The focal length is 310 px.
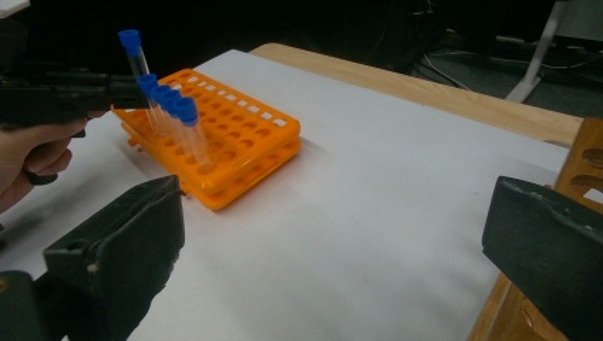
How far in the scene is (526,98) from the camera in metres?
1.405

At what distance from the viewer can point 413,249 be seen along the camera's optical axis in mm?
253

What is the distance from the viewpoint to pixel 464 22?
166.9cm

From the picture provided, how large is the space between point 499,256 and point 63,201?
419 millimetres

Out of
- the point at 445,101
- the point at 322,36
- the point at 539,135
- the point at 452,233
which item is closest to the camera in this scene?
the point at 452,233

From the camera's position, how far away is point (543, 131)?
0.365 m

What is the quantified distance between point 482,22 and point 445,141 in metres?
1.490

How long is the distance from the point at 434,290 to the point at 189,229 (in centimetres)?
21.9

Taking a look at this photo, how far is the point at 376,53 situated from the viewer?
5.035 ft

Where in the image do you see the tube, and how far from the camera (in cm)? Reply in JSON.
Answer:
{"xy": [134, 57], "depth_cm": 27.8}

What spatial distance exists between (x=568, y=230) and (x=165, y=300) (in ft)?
0.861

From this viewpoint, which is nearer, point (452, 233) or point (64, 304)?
point (64, 304)

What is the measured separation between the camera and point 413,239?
0.851 ft

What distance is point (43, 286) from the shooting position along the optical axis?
55mm

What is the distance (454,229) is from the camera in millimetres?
261

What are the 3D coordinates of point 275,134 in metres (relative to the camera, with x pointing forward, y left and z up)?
(0.312, 0.026, 0.036)

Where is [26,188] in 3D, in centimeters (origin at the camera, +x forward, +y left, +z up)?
(29.8, 26.6, -1.8)

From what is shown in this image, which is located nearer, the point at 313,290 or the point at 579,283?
the point at 579,283
